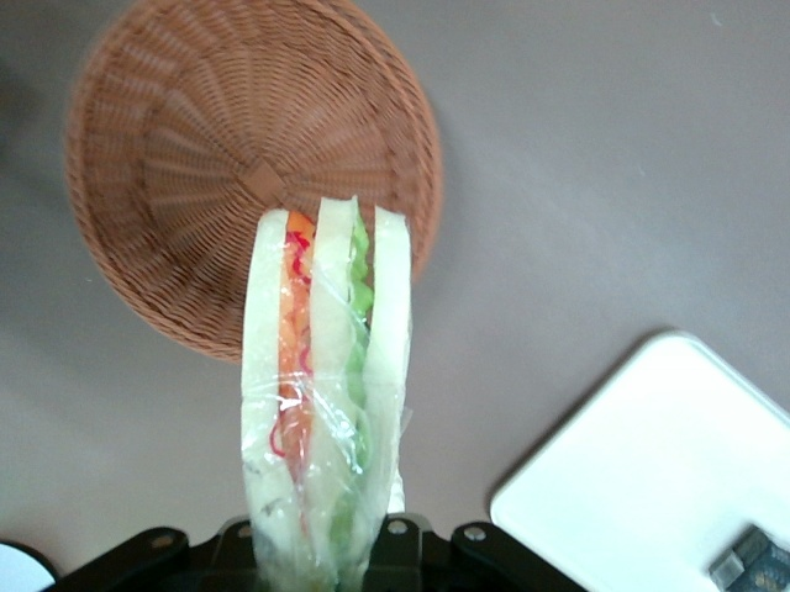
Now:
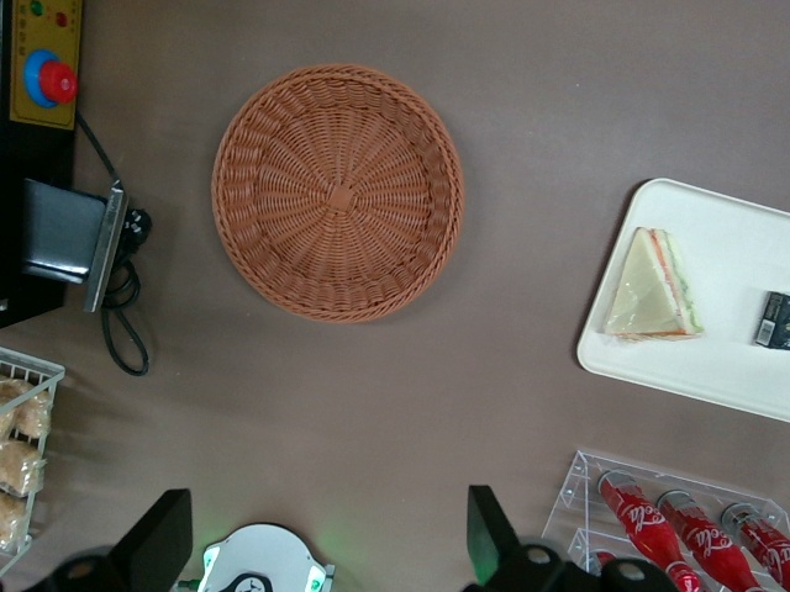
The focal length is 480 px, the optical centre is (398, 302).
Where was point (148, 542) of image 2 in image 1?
on the gripper
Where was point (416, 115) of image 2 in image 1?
[408, 114]
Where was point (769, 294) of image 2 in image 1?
[751, 527]
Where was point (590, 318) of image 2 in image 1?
[527, 467]
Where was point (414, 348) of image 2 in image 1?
hidden
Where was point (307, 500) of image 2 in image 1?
[87, 536]
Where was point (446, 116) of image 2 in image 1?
[453, 134]
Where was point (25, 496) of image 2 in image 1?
out of view
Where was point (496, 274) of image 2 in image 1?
[434, 365]
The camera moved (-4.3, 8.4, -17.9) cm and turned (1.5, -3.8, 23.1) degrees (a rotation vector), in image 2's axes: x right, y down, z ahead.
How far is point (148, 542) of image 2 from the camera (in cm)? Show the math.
In image 1: it moves with the camera, so can't triangulate
Estimated depth ~ 11.4 cm
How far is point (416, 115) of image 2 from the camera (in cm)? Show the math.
In image 1: (408, 114)
Lens distortion: small
Corrected for the turn = (408, 114) rotated by (-1.5, 3.8, -23.1) degrees = (367, 133)
Shift in x = 367 - 416 = -49 px
Pixels from centre = 367 - 398 = -31 px
Depth = (focal length * move right - pixels from centre * move ahead) / shift = (480 * (-4.3) - (-31) * (-17.9)) / (-49) = (-2064 - 554.9) / (-49) = -2618.9 / (-49) = 53.4 cm
